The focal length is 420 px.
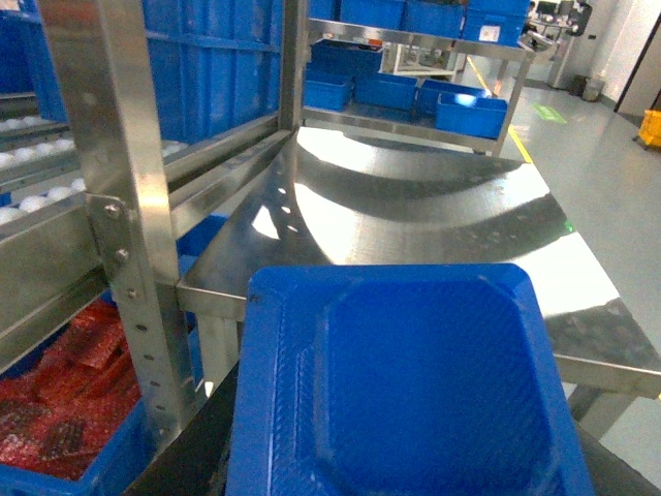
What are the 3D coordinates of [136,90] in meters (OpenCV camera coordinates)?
(-0.163, -0.135, 0.332)

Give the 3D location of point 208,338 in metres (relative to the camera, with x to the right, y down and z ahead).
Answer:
(-0.162, 0.098, 0.510)

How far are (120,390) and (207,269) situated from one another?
46.0 centimetres

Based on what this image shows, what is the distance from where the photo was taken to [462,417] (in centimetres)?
6.2

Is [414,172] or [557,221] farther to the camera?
[414,172]

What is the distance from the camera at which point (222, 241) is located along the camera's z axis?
0.55m

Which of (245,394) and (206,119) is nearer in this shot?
(245,394)

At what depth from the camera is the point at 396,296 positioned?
6.7cm

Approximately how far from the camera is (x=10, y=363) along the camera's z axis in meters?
0.33

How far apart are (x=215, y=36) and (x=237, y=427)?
0.77 metres

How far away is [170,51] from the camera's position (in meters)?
0.65

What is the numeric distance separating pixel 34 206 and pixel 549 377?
43.4 cm

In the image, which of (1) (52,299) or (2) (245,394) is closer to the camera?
(2) (245,394)

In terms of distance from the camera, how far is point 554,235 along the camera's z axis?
2.191 feet

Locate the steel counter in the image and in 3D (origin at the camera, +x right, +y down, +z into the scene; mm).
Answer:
(434,207), at (160, -88, 715)

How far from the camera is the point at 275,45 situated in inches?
35.19

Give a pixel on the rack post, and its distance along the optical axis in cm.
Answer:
(125, 207), 36.7 cm

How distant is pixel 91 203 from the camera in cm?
36.6

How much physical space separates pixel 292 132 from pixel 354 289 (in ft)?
3.14
